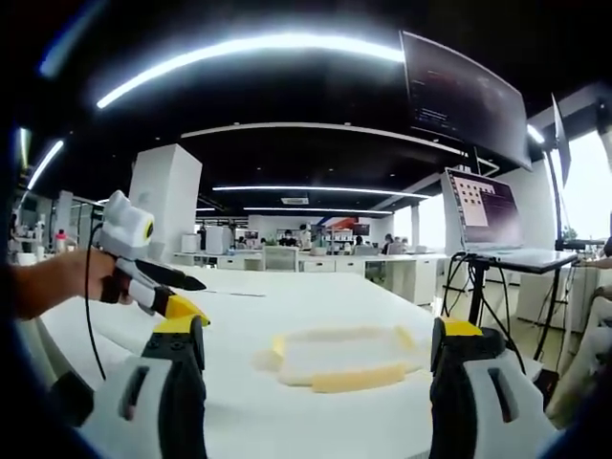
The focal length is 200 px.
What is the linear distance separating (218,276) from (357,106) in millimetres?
2577

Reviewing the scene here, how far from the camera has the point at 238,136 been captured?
2851 mm

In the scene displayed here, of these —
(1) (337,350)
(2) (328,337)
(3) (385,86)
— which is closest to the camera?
(1) (337,350)

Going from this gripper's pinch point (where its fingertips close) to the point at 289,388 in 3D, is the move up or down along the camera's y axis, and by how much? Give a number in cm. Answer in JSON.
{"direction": "down", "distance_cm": 12.2}

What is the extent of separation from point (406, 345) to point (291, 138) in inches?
130.05

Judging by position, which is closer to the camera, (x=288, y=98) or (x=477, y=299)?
(x=477, y=299)

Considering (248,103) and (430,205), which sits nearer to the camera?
(248,103)

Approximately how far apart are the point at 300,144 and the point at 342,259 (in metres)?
2.041

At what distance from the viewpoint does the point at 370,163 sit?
3810 mm

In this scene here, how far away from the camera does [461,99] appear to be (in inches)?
14.78

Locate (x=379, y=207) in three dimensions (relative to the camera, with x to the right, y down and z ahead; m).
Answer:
(1.668, -0.699, 5.183)

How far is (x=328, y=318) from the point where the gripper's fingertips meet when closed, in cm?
32.8

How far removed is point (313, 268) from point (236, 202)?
3458mm

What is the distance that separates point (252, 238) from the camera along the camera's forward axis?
4982 millimetres

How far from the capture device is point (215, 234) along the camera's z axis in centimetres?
250.9

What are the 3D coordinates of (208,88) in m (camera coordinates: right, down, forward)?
(-1.317, -1.776, 1.737)

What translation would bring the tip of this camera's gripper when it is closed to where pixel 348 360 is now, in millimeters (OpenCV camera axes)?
(34, 123, 112)

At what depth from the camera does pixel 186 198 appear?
303.9cm

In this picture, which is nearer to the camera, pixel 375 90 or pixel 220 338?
pixel 220 338

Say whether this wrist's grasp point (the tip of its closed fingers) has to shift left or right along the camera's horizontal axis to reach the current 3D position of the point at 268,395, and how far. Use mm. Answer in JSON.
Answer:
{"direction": "left", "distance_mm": 64}

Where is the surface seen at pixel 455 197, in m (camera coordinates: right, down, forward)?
(0.360, -0.093, 0.428)

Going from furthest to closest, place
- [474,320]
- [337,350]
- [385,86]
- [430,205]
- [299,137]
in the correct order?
[430,205]
[299,137]
[385,86]
[474,320]
[337,350]

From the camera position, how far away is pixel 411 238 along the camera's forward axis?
16.861 feet

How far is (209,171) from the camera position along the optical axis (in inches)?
157.32

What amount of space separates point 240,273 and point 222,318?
72.1cm

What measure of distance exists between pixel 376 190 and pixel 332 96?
313.9 centimetres

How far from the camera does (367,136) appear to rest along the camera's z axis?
2900 millimetres
